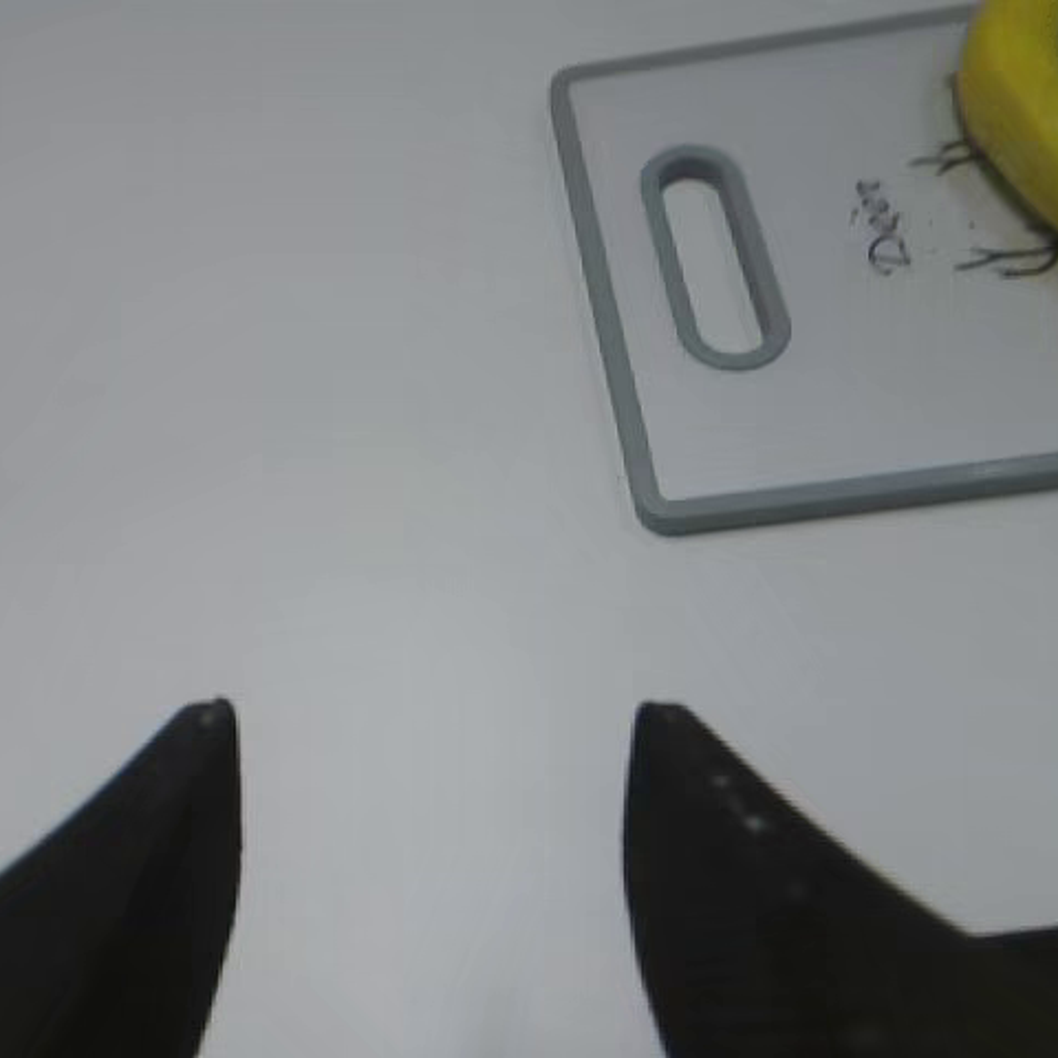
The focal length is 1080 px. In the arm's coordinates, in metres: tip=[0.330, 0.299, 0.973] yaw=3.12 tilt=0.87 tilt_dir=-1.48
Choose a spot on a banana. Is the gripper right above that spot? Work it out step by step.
Banana: at (1032, 120)
Going straight down, the gripper lands at: (511, 975)
Offset right in the picture: about 0.192 m
Offset up in the picture: about 0.268 m
Picture right, in the arm's axes = (cos(yaw), sin(yaw)) = (cos(3.12), sin(3.12)) = (-1.000, 0.022)
Picture up, in the arm's axes = (-sin(yaw), cos(yaw)) = (-0.022, -1.000)
Move = offset right * picture right + offset up * picture up = 0.192 * (-1.000, 0.022) + 0.268 * (-0.022, -1.000) = (-0.198, -0.264) m
Target = tip + move = (0.330, 0.299) + (-0.198, -0.264) = (0.132, 0.035) m
Length of the move = sqrt((-0.198)^2 + (-0.264)^2) = 0.330 m
Lined up (within 0.02 m)? 0.330 >= 0.02, so no
